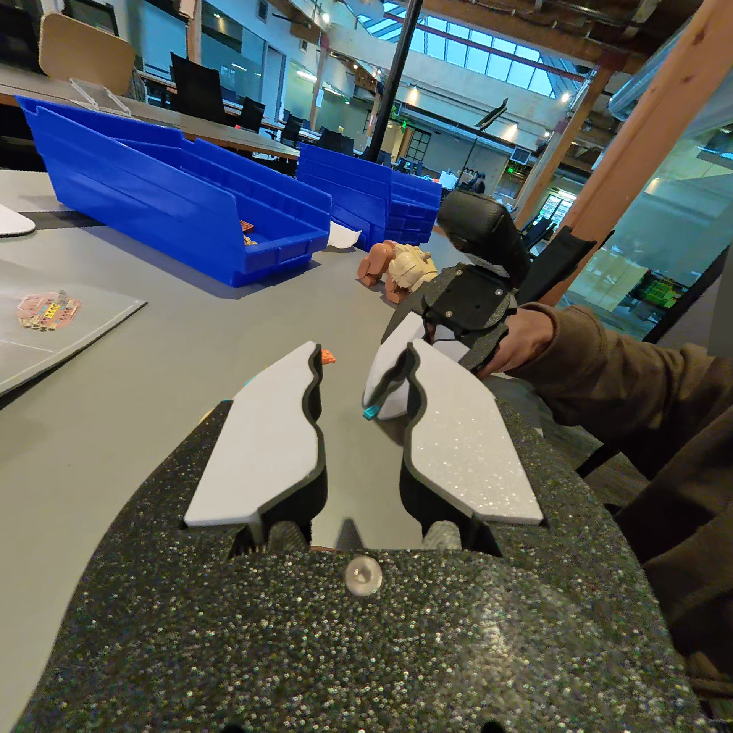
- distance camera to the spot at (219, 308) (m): 0.320
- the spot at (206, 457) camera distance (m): 0.075
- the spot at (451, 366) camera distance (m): 0.109
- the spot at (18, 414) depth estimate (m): 0.174
